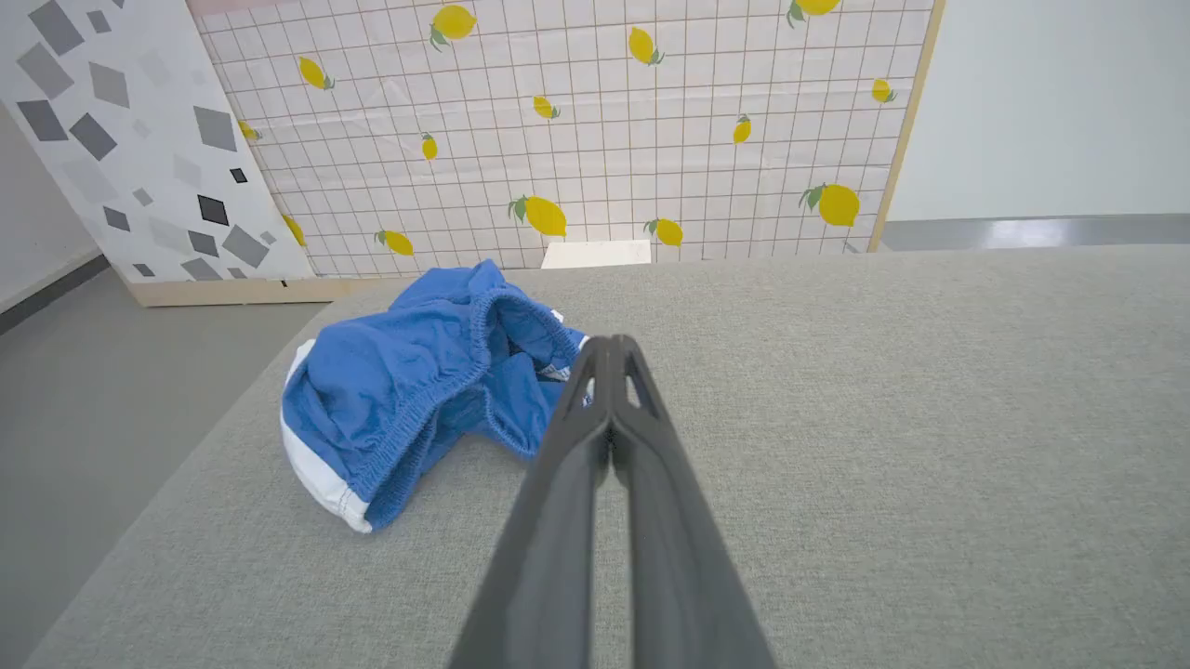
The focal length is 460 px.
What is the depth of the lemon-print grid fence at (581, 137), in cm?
88.0
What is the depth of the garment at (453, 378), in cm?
24.4
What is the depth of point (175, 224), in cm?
103.1
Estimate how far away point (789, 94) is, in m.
0.791
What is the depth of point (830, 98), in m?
0.790
